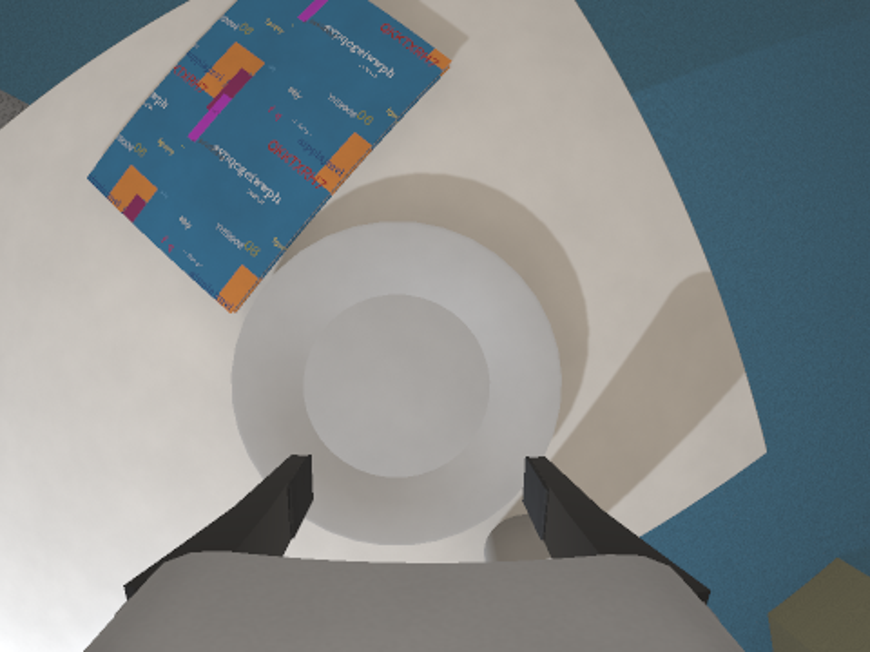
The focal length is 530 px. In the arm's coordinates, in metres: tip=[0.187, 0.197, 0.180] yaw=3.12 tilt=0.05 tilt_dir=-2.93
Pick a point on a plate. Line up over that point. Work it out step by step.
Plate: at (397, 381)
Spot straight below the gripper: (402, 367)
Error right in the picture ≈ -0.004 m
Error up in the picture ≈ -0.010 m
Picture right, in the arm's axes = (cos(yaw), sin(yaw)) = (cos(3.12), sin(3.12)) = (-1.000, 0.022)
Picture up, in the arm's axes = (-sin(yaw), cos(yaw)) = (-0.022, -1.000)
Move = error right × picture right + error up × picture up = -0.004 × (-1.000, 0.022) + (-0.010) × (-0.022, -1.000) = (0.004, 0.010) m
New position = tip + move = (0.187, 0.197) + (0.004, 0.010) = (0.191, 0.207) m
Length of the move = √(0.004² + 0.010²) = 0.011 m
Lined up already (within 0.02 m)? 0.011 < 0.02, so yes
